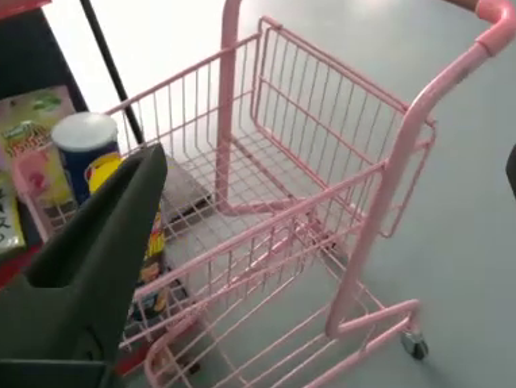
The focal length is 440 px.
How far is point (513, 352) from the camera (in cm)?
111.7
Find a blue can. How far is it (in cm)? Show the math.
Location: (87, 131)
Edge pixels: (62, 164), (117, 143)
Size in the image = √((117 - 62)² + (164 - 143)²) = 59 px
Real size ≈ 6.1 cm
Distance = focal length · real size / size in the image = 440 · 6.1 / 59 = 45.5 cm
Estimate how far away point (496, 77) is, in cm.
190.1
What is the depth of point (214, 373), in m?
1.01
